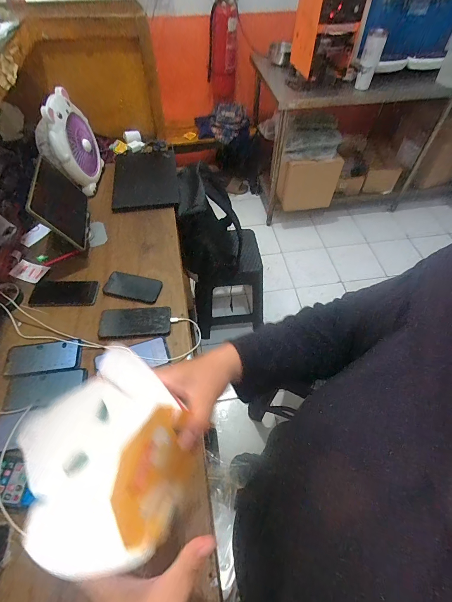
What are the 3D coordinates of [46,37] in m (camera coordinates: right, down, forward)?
(-0.638, -0.933, 1.062)

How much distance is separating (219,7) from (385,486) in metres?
1.99

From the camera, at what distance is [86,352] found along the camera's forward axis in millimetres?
677

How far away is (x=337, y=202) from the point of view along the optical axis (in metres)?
2.06

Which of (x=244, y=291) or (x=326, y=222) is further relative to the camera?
(x=326, y=222)

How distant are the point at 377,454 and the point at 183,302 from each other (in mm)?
537

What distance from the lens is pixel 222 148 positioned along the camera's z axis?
2006 millimetres

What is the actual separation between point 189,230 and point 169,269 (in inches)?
19.68

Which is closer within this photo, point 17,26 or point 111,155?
point 17,26

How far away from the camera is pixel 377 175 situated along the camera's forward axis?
1.74m

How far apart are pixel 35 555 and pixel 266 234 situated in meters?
1.80

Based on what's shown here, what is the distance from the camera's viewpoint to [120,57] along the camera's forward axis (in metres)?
1.01

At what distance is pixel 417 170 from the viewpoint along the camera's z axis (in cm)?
167.9

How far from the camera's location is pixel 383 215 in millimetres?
1937

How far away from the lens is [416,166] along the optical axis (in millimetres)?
1676

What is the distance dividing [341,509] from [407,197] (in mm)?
2051

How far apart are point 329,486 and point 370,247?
1718mm

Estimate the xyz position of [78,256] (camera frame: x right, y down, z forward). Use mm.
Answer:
(-411, -125, 834)

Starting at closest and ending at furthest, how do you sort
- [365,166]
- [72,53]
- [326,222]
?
1. [72,53]
2. [365,166]
3. [326,222]

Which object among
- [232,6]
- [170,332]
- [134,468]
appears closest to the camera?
[134,468]

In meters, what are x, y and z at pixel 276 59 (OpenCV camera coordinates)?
(0.251, -1.209, 1.502)

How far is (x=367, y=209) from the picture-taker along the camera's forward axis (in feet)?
6.45
